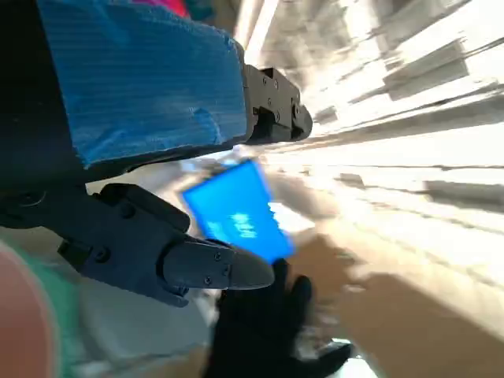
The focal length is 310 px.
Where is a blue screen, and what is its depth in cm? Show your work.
Location: (235, 213)
Opposite edges: (202, 234), (269, 205)
Size in pixels = √((269 − 202)² + (234 − 205)²) = 73 px
Real size ≈ 37.6 cm
Depth = focal length × real size ÷ size in pixels = 310 × 37.6 ÷ 73 = 159.7 cm
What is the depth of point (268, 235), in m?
1.62
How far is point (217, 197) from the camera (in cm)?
145.8
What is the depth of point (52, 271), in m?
0.53
